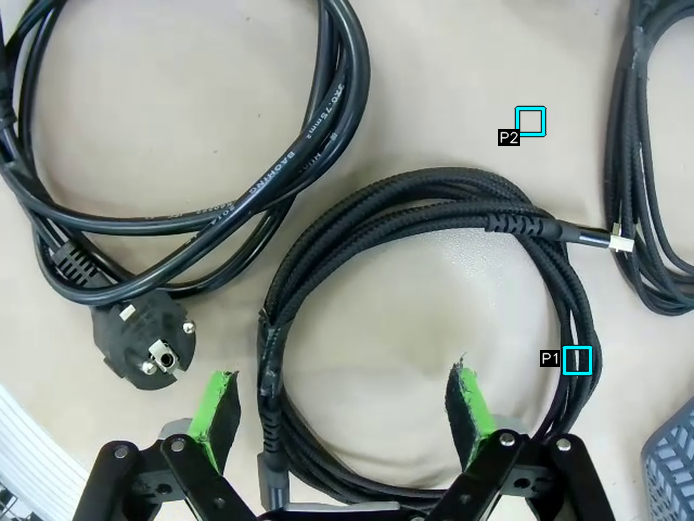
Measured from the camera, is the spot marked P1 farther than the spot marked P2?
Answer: yes
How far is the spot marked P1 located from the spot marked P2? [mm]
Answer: 109 millimeters
